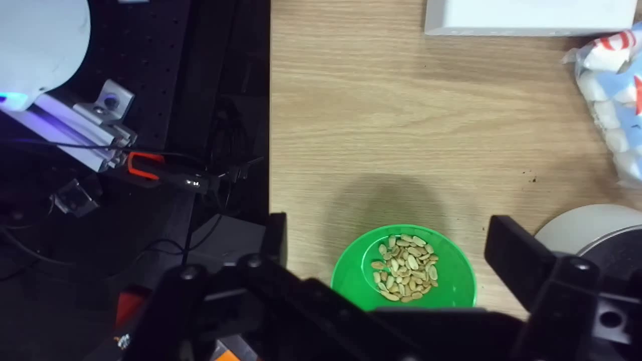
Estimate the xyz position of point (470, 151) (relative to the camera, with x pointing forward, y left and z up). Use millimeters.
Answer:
(432, -175, 37)

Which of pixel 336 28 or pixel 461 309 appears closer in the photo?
pixel 461 309

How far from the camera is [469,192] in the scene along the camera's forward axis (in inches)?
17.43

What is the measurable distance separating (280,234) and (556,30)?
1.201 feet

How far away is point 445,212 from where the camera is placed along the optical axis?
1.478 feet

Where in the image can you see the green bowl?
(453,273)

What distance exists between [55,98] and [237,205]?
0.970 feet

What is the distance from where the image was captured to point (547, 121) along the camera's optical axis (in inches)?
16.43

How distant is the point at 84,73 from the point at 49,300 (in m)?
1.197

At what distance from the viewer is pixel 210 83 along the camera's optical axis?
1.348 feet

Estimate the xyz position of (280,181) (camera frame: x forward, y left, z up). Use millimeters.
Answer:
(460, 51, 1)

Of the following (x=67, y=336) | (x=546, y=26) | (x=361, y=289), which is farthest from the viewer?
(x=67, y=336)

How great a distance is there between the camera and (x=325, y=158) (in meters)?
0.449

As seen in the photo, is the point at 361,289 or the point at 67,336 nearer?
the point at 361,289

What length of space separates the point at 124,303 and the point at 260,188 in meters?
0.422

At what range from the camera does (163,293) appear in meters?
0.098

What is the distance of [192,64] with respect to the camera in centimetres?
40.8

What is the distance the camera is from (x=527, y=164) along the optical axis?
43.0 centimetres
